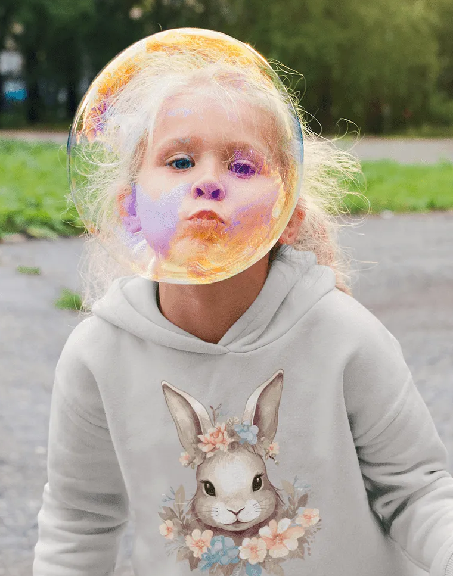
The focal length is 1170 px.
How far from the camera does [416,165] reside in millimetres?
17083

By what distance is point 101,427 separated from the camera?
177 centimetres

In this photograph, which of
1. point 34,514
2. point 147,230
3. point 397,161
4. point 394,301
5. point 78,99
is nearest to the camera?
point 147,230

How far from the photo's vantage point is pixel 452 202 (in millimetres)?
12287

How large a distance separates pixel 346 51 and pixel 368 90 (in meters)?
1.36

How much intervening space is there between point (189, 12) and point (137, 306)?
101ft

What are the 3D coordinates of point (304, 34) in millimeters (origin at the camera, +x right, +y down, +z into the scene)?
(1921, -6189, 28860)

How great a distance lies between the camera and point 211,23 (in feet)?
101

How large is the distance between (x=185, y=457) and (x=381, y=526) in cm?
33

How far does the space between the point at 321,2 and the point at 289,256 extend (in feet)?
91.7

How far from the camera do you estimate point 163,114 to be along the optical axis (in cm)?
159

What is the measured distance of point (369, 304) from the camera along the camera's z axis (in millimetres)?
6973

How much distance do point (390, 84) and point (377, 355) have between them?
96.9ft

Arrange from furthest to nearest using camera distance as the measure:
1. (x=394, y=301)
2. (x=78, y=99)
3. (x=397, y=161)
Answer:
(x=78, y=99)
(x=397, y=161)
(x=394, y=301)

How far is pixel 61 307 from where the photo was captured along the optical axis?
6.85 metres

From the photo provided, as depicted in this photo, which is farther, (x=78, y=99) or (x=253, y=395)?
(x=78, y=99)

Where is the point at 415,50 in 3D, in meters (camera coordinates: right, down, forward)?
(4.87, -6.08, 30.24)

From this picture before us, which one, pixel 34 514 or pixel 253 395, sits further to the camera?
pixel 34 514

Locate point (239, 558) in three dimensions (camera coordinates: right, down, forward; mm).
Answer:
(19, 392, 1672)

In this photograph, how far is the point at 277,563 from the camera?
1.67 m

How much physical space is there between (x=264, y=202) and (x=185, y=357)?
0.92ft

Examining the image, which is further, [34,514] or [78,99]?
[78,99]

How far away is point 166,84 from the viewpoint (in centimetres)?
161
